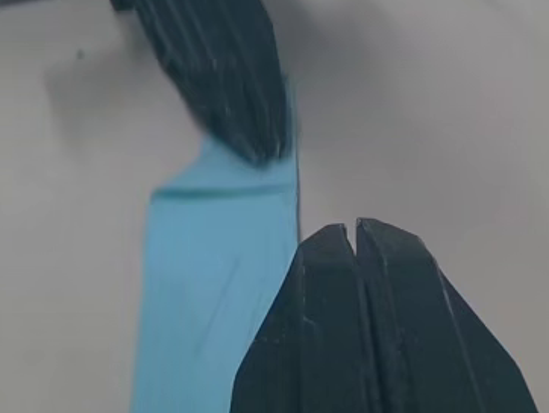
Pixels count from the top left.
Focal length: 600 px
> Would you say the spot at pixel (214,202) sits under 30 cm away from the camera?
Yes
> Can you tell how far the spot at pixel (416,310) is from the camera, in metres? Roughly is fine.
0.07 m
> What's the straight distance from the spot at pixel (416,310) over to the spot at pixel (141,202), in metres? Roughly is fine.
0.13 m
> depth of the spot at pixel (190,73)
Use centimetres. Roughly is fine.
17 cm
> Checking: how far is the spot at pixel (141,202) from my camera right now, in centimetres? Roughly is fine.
18 cm
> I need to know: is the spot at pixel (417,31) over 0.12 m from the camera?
Yes
